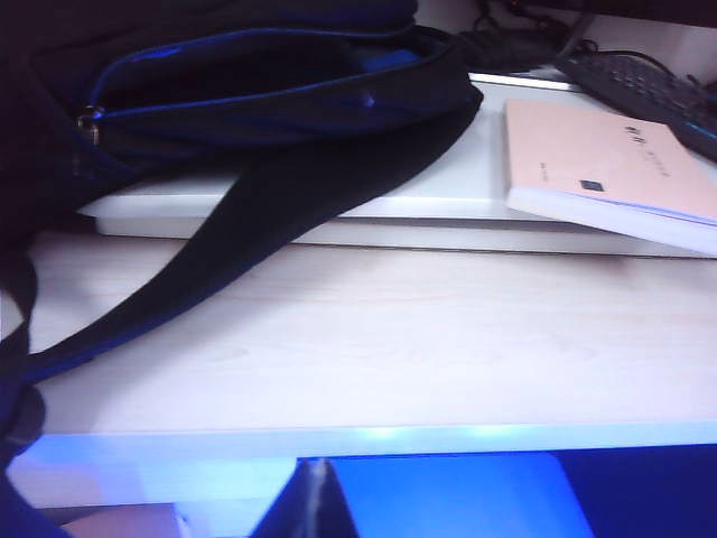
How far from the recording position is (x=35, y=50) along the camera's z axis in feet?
0.87

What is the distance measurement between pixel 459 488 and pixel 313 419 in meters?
0.89

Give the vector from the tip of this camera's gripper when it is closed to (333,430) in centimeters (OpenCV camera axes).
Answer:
(-0.9, 4.7, 17.5)

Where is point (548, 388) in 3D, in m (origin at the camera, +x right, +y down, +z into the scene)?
(0.110, 0.072, 0.311)

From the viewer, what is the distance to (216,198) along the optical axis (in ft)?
1.04

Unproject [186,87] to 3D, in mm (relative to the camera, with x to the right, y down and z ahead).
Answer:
(-106, -106, 298)

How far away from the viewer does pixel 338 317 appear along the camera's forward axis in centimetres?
32.7

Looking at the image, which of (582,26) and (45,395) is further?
(582,26)

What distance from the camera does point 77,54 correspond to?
0.27 metres

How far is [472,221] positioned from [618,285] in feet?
0.43

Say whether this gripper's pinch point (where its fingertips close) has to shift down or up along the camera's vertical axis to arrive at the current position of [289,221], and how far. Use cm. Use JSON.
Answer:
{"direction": "up", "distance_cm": 6.8}

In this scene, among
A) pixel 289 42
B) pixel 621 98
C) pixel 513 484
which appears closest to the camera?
pixel 289 42

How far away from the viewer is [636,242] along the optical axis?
1.400ft

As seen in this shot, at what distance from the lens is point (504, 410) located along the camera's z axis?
0.956 feet

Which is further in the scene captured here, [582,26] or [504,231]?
[582,26]

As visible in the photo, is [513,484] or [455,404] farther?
[513,484]

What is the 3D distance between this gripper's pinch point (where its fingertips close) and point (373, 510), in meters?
0.99

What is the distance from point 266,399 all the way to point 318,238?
14.2 cm

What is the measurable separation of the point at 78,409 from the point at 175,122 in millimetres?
158

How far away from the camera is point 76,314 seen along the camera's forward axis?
29.7 cm

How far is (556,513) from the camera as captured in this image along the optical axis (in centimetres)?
103.1

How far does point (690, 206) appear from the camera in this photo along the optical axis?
1.196ft

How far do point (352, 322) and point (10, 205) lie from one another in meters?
0.21

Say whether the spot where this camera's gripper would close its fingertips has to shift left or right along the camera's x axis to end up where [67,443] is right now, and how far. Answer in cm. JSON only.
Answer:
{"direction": "left", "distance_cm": 13.4}

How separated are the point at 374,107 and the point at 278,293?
135 millimetres

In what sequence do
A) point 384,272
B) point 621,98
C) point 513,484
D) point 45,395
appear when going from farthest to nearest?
point 513,484 > point 621,98 > point 384,272 > point 45,395

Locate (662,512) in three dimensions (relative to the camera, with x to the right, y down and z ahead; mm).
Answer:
(468, 385, 809)
